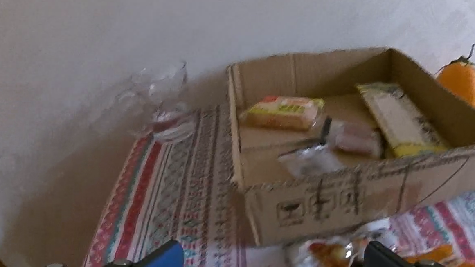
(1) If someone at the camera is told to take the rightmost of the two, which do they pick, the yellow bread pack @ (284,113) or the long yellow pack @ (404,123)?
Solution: the long yellow pack
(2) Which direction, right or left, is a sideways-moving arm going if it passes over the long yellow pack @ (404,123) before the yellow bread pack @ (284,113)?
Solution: left
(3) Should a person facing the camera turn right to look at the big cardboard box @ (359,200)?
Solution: no
